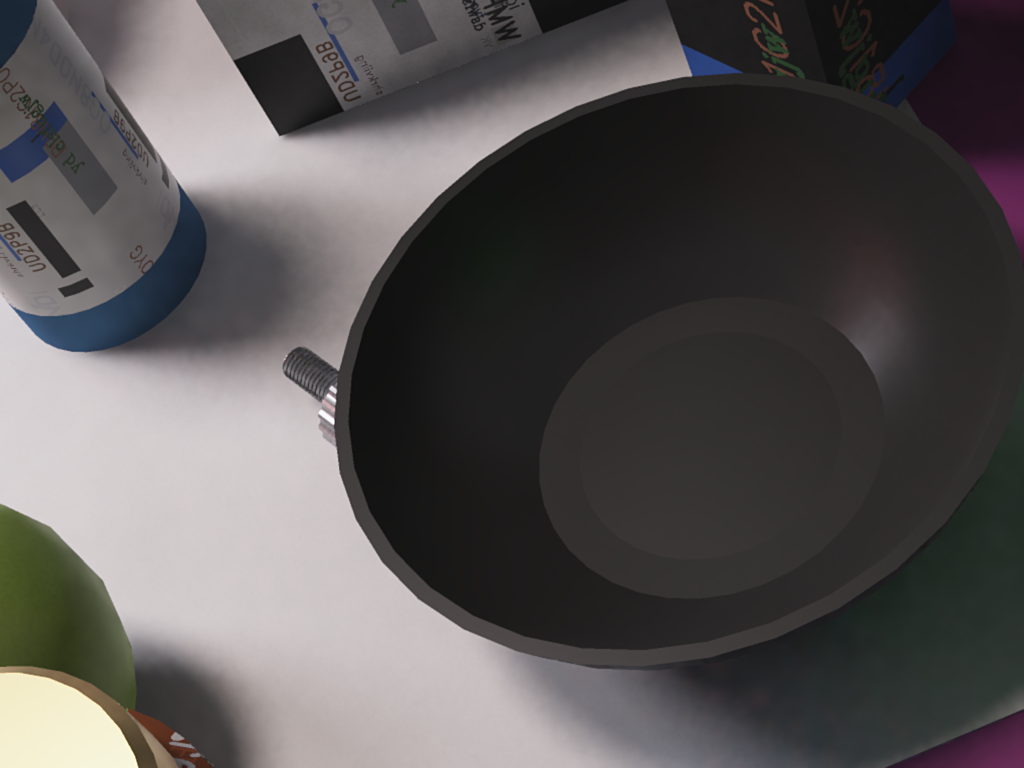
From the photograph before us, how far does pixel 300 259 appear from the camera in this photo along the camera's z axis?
472 millimetres

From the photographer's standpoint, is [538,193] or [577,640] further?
[538,193]

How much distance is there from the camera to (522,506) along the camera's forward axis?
0.41m

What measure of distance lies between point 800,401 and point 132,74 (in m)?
0.22

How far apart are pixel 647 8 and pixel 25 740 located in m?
0.27

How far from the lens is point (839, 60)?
1.367 feet

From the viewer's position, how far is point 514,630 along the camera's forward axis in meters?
0.36

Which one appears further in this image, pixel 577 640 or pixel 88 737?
pixel 577 640

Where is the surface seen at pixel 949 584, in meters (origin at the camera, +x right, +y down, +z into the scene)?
(0.081, 0.037, 0.375)

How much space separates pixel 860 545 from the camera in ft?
1.23

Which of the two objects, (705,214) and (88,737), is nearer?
(88,737)

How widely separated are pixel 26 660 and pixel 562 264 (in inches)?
5.47

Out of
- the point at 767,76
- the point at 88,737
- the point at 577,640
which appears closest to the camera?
the point at 88,737

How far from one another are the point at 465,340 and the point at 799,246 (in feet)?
0.23

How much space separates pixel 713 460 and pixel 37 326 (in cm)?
17.0

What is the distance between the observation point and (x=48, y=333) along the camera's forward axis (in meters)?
0.47

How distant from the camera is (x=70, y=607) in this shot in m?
0.37

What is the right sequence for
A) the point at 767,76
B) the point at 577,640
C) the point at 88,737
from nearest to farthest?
the point at 88,737, the point at 577,640, the point at 767,76

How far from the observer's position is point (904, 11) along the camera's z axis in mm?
426

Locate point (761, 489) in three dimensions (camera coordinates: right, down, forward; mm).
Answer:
(49, 21, 394)

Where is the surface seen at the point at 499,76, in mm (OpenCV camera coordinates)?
(-3, -74, 486)

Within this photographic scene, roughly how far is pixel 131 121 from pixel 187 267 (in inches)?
1.49

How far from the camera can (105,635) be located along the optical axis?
0.38m
